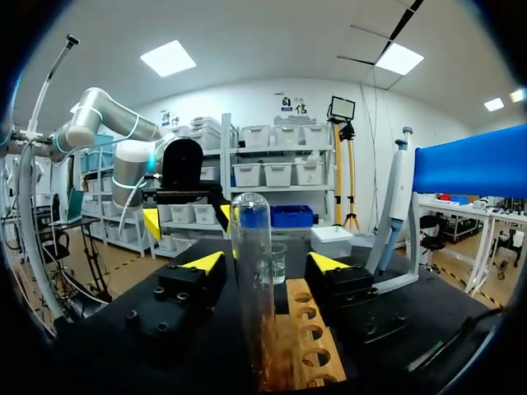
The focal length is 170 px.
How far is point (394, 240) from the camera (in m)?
0.196
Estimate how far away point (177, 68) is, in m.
1.698
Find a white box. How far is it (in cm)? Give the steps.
Location: (277, 172)
Opposite edges: (265, 174), (291, 174)
Apparent span = 291 - 265 = 26 px
Actual span ~ 25.2 cm
Depth = focal length * actual span / apparent span = 170 * 25.2 / 26 = 164.8 cm
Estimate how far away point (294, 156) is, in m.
2.143
